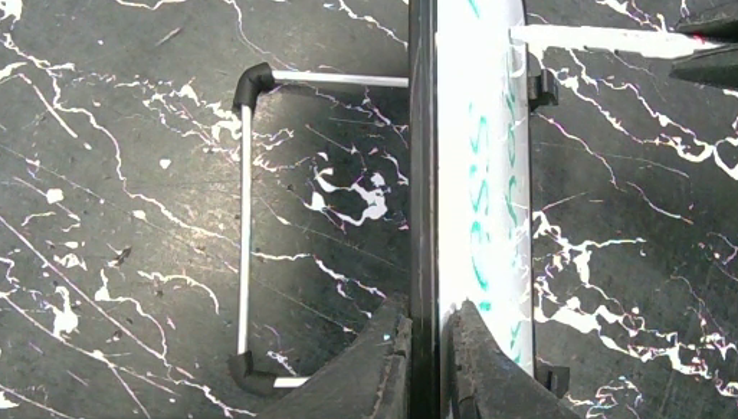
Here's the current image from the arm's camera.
Question: Point (x=216, y=334) is how far from the camera?
[1] 54.7 cm [2] 30.0 cm [3] 16.5 cm [4] 9.1 cm
Answer: [2] 30.0 cm

Question: Point (x=13, y=77) is how far from the camera?
[1] 13.8 cm [2] 20.3 cm [3] 29.8 cm [4] 43.7 cm
Answer: [3] 29.8 cm

Question: Point (x=403, y=136) is how far from the camera?
[1] 113.8 cm [2] 18.3 cm [3] 33.6 cm [4] 61.8 cm
Answer: [3] 33.6 cm

Question: Point (x=199, y=89) is how far from the camera?
[1] 176.1 cm [2] 99.2 cm [3] 55.9 cm [4] 31.5 cm
Answer: [4] 31.5 cm

Question: Point (x=65, y=124) is how far from the camera?
[1] 14.5 cm [2] 30.0 cm
Answer: [2] 30.0 cm

